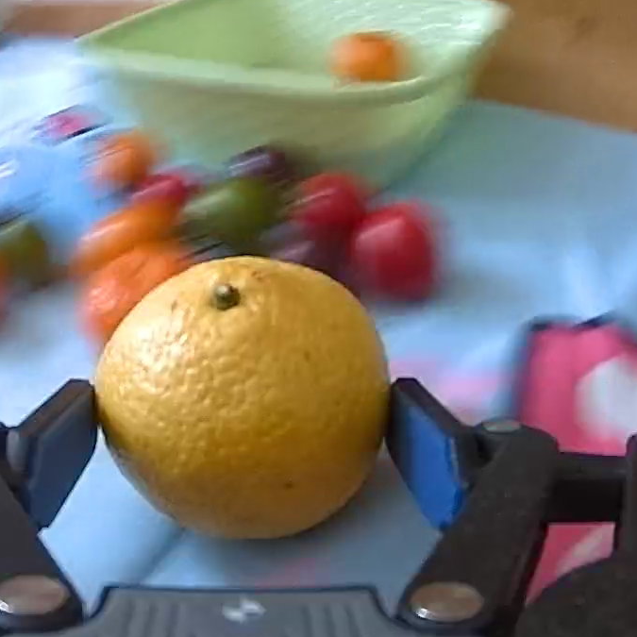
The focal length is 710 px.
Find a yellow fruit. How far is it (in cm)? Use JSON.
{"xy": [242, 386], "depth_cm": 11.1}
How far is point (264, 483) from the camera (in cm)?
11.1
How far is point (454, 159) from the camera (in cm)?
28.8
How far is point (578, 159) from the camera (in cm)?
28.4
